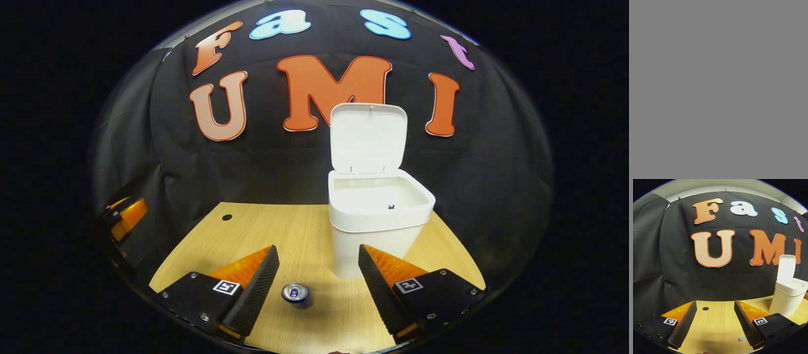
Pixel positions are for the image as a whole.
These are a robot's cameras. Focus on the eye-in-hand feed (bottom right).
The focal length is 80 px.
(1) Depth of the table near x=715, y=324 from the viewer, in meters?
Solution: Roughly 0.360 meters.
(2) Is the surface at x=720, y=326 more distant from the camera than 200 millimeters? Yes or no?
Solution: yes
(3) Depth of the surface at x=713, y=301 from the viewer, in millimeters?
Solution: The surface at x=713, y=301 sits about 686 millimeters away.
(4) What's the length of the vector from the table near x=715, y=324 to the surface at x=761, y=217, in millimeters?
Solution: About 913 millimeters.
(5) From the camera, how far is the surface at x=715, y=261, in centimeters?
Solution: Roughly 58.0 centimeters.
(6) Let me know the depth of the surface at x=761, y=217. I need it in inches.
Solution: 16.6 inches, roughly.
